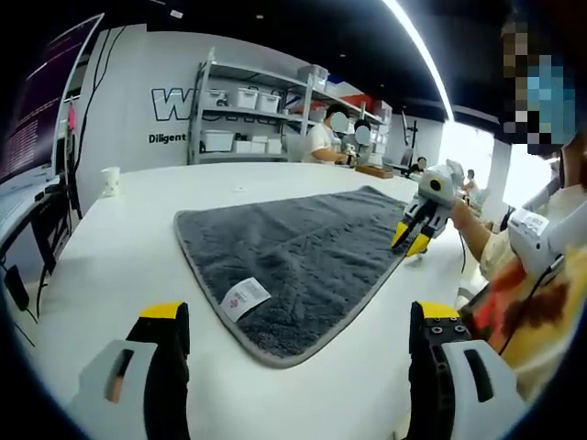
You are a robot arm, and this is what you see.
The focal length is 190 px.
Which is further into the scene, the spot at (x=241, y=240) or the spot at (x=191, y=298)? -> The spot at (x=241, y=240).
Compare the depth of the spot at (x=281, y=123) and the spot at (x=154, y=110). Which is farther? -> The spot at (x=281, y=123).
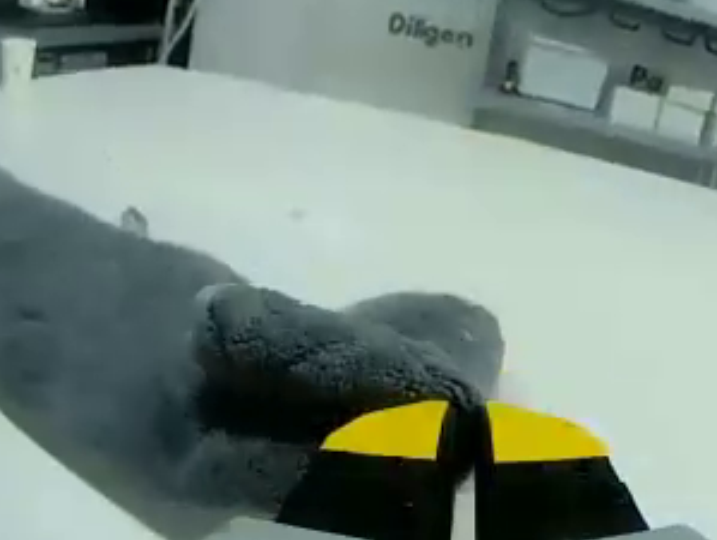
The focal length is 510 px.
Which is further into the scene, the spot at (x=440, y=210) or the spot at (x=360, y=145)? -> The spot at (x=360, y=145).
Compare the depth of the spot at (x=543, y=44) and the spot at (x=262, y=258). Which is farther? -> The spot at (x=543, y=44).
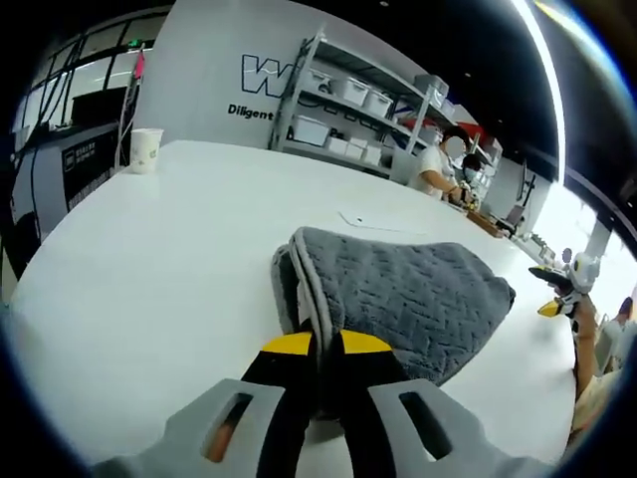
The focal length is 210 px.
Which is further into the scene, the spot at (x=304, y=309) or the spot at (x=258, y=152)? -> The spot at (x=258, y=152).
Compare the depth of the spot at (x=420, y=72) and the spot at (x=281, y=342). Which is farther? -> The spot at (x=420, y=72).
